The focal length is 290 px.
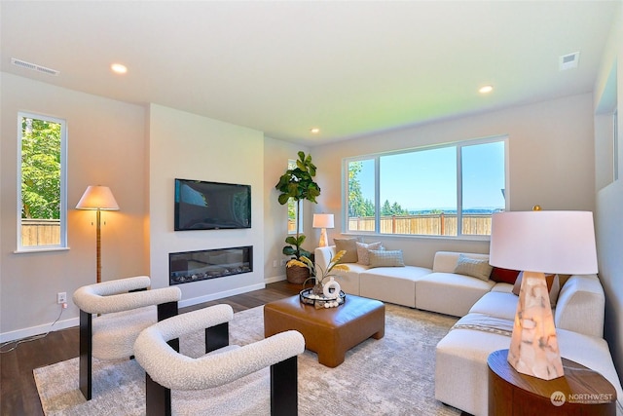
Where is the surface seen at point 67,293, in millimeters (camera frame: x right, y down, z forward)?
(-2814, 989, 3350)

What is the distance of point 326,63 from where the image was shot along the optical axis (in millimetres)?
2787

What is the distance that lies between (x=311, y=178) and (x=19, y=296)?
4528mm

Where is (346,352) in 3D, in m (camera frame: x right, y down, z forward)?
(0.31, 1.30, 2.62)

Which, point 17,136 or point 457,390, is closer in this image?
point 457,390

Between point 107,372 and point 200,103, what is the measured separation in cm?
308

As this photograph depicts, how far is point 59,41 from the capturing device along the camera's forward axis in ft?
7.95

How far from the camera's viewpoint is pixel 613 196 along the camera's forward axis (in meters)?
2.23

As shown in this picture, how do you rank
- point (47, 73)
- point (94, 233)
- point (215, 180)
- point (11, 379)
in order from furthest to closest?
point (215, 180) > point (94, 233) > point (47, 73) > point (11, 379)

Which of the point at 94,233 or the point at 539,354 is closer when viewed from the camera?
the point at 539,354

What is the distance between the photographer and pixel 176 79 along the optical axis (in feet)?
10.2

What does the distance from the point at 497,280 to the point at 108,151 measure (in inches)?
204

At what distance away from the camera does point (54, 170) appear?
10.9 feet

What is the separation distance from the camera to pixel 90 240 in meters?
3.53

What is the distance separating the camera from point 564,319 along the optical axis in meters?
2.06

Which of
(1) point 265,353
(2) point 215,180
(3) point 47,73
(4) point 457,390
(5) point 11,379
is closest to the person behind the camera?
(1) point 265,353

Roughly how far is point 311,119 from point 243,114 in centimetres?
102

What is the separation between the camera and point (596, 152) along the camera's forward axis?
10.8 feet

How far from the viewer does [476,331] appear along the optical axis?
6.84ft

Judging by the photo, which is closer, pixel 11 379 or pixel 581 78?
pixel 11 379

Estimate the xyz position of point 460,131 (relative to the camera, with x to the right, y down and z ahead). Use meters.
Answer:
(2.28, -1.17, 4.43)

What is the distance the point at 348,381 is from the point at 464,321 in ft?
3.45

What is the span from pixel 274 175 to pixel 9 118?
360 centimetres
